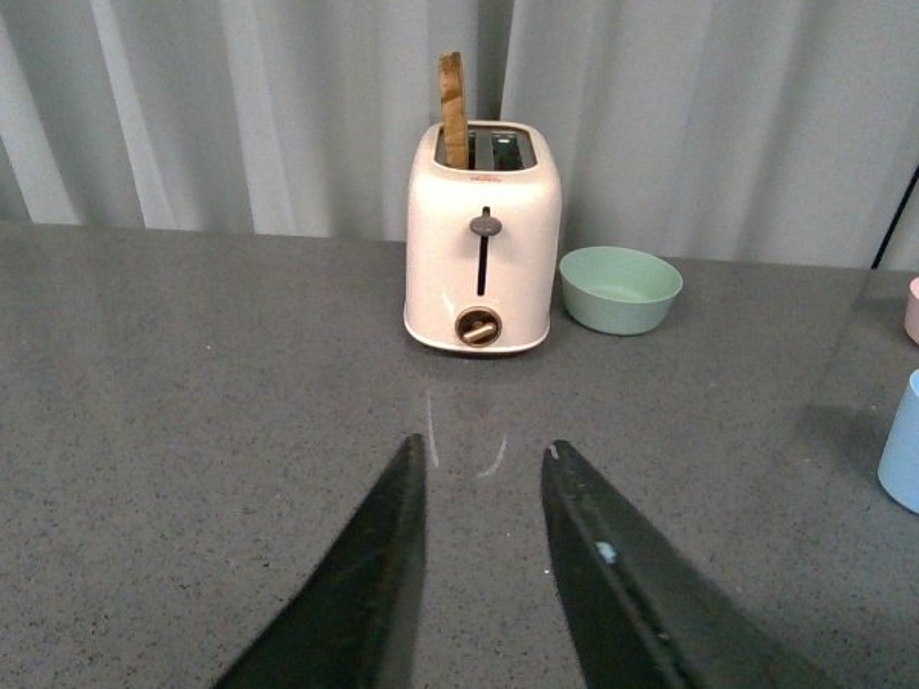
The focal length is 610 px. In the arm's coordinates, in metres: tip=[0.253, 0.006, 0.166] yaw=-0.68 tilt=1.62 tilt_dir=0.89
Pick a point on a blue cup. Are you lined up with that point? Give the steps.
Blue cup: pixel (902, 444)
Spot straight below the gripper: below the picture
Offset right in the picture ≈ 0.317 m
Offset up in the picture ≈ 0.245 m
Picture right, in the arm's axes = (cos(yaw), sin(yaw)) = (cos(-0.68), sin(-0.68)) = (0.778, -0.629)
Picture up, in the arm's axes = (-sin(yaw), cos(yaw)) = (0.629, 0.778)
Move = offset right · picture right + offset up · picture up = 0.317 · (0.778, -0.629) + 0.245 · (0.629, 0.778) = (0.401, -0.009) m
Target = tip + move = (0.253, 0.006) + (0.401, -0.009) = (0.654, -0.003) m
Length of the move = √(0.401² + (-0.009)²) = 0.401 m
Lined up (within 0.02 m)? 0.401 ≥ 0.02, so no
